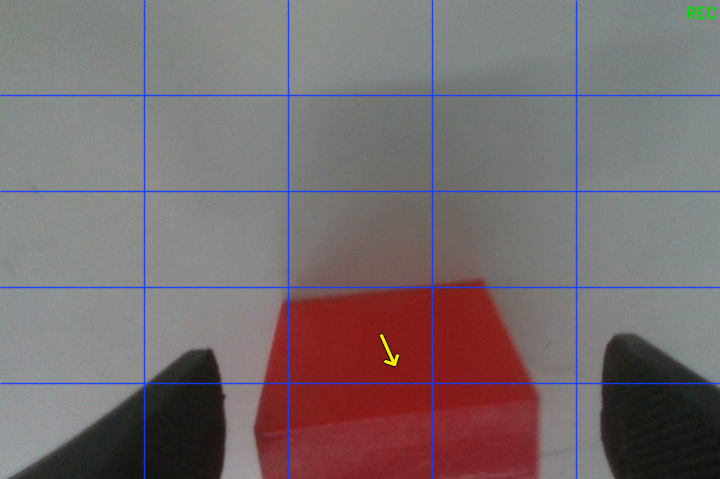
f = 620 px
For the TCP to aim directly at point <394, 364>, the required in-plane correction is 0.2 in left and 0.2 in up.
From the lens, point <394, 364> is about 4.7 in away.
